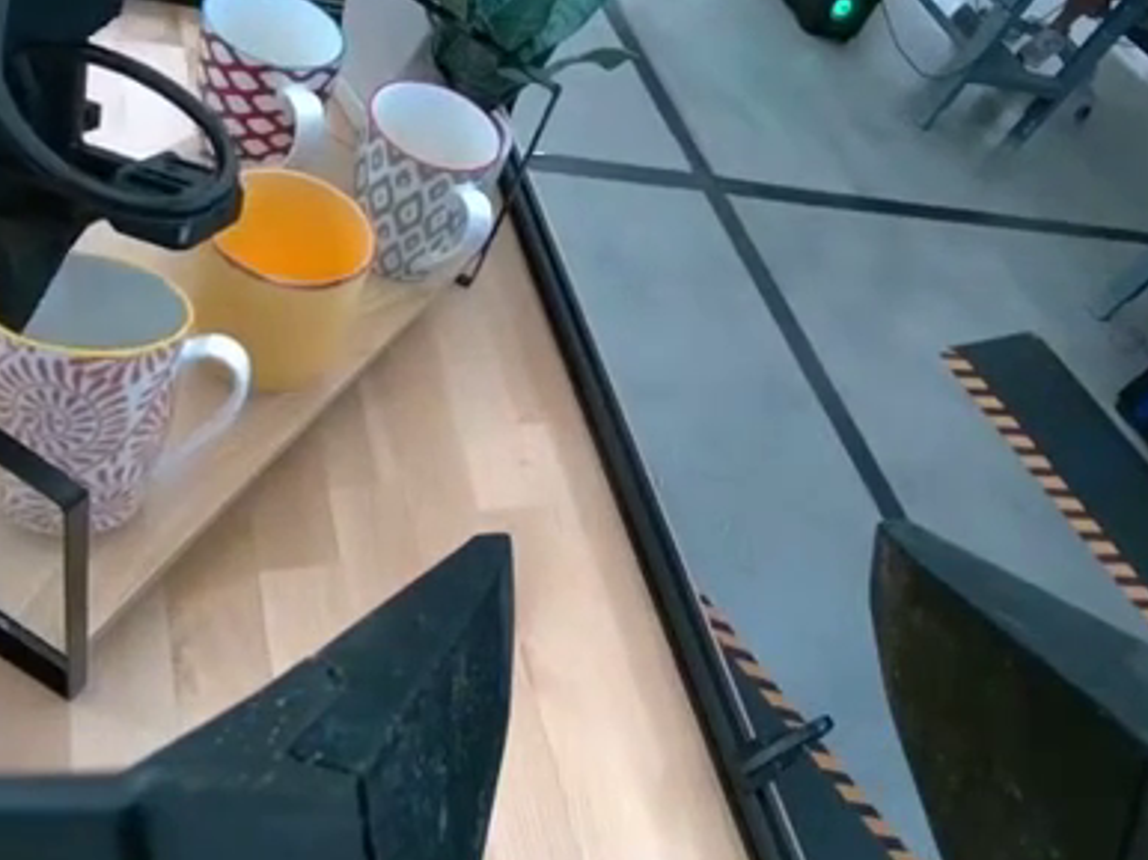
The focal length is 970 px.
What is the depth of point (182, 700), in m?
0.47
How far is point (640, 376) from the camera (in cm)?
191.1
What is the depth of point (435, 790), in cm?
7.6
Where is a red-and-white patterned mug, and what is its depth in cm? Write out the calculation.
Position in the image: (272, 37)
Edges: (199, 71), (333, 79)
Apparent span = √((333 - 199)² + (79 - 71)²) = 134 px
True span ≈ 7.6 cm
Depth = focal length × true span / apparent span = 970 × 7.6 / 134 = 55.0 cm
